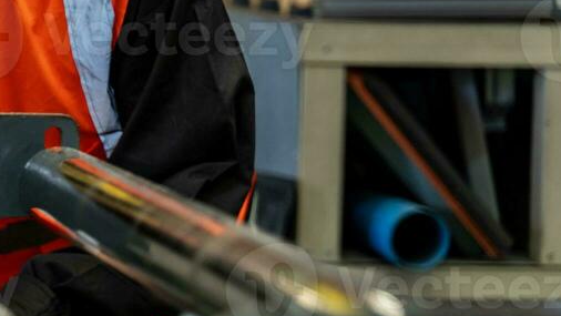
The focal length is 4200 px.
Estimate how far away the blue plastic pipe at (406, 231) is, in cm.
392.1
